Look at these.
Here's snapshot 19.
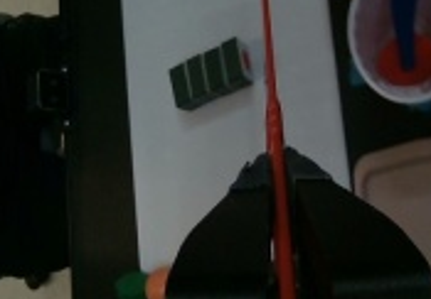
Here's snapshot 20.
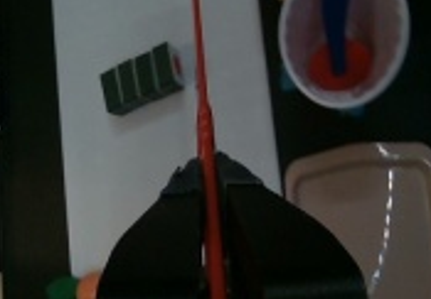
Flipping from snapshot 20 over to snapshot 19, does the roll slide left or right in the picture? Right.
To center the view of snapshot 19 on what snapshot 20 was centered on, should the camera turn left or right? Right.
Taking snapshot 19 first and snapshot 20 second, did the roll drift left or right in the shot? Left.
